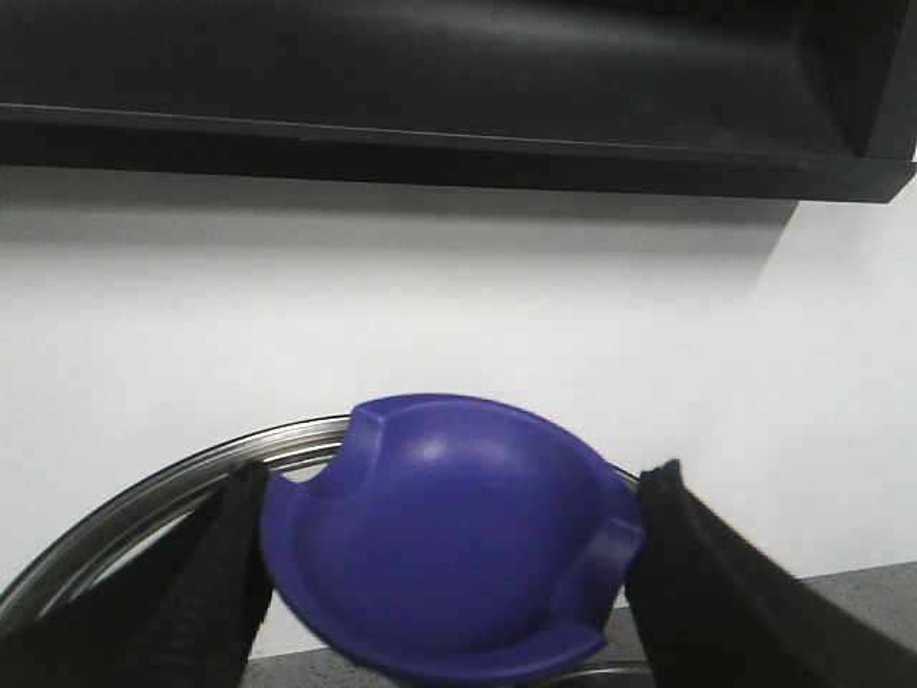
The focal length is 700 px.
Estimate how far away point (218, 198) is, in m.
0.350
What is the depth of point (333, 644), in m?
0.090
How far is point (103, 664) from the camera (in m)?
0.061
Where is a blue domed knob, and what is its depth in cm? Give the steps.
Pixel: (460, 551)
Edges: (305, 483), (610, 602)
Apparent size = √((610 - 305)² + (602 - 483)²) = 327 px
True size ≈ 5.0 cm
Depth = focal length × true size / apparent size = 700 × 5.0 / 327 = 10.7 cm
